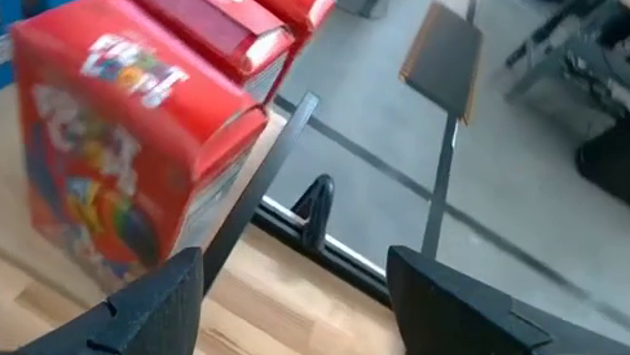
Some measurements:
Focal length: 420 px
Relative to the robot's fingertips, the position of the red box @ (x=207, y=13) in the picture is higher.
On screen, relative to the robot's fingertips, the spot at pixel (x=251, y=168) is higher.
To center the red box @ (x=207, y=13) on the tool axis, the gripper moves 0.03 m to the left and 0.06 m up.
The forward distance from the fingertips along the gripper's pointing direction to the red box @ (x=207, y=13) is 0.07 m.
